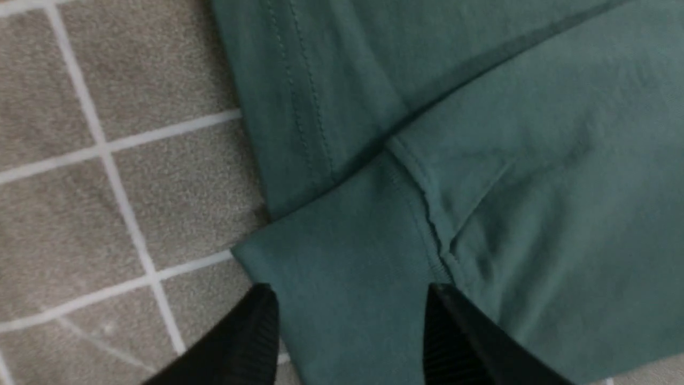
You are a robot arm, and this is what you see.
[INFO] camera-to-point (267, 348) distance (cm): 10.0
[INFO] depth of point (548, 251) (cm): 16.1
[INFO] point (354, 262) depth (cm): 14.7
[INFO] point (575, 43) ↔ point (524, 301) distance (cm): 8.6
